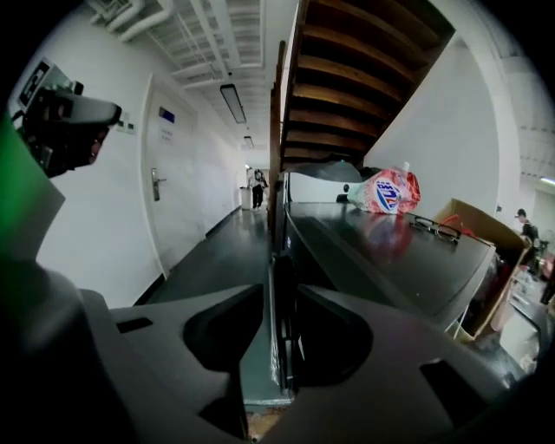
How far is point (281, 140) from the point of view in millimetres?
1563

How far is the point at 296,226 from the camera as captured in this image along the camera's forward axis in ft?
0.885

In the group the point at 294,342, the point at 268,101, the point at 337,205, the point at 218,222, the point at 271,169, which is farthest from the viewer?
the point at 218,222

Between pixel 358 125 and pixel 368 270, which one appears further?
pixel 358 125

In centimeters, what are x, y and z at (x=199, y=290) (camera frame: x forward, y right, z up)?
(109.3, -78.7, -67.0)

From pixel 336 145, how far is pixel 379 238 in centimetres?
177.4

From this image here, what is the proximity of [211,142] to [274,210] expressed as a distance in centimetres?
195.5

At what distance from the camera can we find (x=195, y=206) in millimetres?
1896

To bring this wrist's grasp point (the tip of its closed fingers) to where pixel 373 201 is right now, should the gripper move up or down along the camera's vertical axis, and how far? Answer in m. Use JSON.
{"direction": "up", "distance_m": 0.129}

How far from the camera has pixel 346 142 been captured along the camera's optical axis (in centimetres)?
150.2

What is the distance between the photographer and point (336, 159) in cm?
76.3

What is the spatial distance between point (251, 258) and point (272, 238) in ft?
1.690

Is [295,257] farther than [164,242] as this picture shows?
No

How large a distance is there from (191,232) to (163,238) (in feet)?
1.942

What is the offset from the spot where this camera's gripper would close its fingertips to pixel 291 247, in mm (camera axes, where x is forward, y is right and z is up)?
(167, 35, -1)

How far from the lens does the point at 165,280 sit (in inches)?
43.89

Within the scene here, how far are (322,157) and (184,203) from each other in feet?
6.843

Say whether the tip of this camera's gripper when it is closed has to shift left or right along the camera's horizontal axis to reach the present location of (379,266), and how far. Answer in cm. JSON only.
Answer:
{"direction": "right", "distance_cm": 13.0}

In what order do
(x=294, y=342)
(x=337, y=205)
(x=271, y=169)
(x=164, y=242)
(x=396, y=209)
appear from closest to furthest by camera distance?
(x=294, y=342), (x=396, y=209), (x=337, y=205), (x=164, y=242), (x=271, y=169)

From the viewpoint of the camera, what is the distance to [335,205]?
515 mm

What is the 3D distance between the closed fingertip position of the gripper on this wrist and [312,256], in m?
0.082

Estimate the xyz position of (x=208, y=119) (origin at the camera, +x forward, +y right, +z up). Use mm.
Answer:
(1959, -1353, 1990)

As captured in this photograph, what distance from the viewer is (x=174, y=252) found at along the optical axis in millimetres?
1357

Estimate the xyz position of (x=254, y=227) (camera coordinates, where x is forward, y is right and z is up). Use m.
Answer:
(2.862, -0.536, -0.119)

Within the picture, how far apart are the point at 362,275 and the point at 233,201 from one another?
4438 mm

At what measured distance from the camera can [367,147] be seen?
4.963 feet

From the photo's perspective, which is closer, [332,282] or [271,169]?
[332,282]
